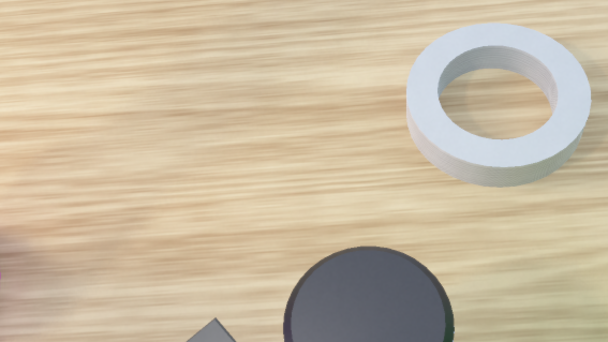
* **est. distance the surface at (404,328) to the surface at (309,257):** 15.0 cm
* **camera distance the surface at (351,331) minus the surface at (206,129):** -20.2 cm
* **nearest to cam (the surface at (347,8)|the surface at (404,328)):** the surface at (404,328)
